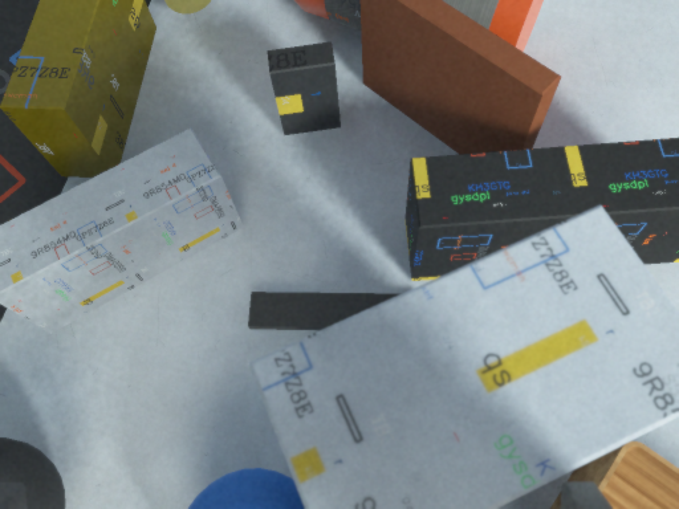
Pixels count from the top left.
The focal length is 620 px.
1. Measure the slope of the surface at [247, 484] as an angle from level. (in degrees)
roughly 51 degrees
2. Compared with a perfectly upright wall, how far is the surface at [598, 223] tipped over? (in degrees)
roughly 90 degrees
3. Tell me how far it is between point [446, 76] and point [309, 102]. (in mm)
roughly 70 millimeters
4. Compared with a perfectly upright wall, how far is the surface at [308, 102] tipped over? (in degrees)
roughly 0 degrees
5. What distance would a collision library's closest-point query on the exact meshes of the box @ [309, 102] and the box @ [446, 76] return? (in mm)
roughly 20 millimeters
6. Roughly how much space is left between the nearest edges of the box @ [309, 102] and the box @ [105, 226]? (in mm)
roughly 45 millimeters
